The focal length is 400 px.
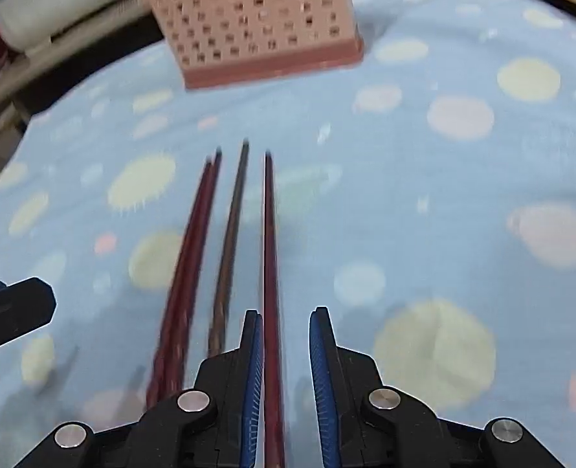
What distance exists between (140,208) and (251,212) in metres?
0.094

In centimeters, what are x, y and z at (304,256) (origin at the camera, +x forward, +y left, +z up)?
(21.0, -0.9, -1.2)

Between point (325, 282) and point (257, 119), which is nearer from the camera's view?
point (325, 282)

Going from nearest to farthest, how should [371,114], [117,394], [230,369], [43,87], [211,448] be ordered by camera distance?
[211,448], [230,369], [117,394], [371,114], [43,87]

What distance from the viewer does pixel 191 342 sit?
0.636 feet

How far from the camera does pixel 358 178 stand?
9.33 inches

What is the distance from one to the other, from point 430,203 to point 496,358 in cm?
9.5

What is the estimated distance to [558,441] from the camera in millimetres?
114

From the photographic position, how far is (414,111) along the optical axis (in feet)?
0.876

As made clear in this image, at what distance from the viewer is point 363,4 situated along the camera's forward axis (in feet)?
1.475

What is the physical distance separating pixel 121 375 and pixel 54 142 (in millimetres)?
363

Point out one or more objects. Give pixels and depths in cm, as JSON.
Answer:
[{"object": "holder", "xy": [254, 15], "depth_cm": 31.5}]

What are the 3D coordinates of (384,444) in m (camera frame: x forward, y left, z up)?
(0.069, -0.019, -0.041)

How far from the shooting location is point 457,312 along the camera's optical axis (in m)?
0.165

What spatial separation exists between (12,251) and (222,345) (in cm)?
24.5

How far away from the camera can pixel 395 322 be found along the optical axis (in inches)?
6.74

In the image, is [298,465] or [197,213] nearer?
[298,465]

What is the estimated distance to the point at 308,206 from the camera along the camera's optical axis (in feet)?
0.765
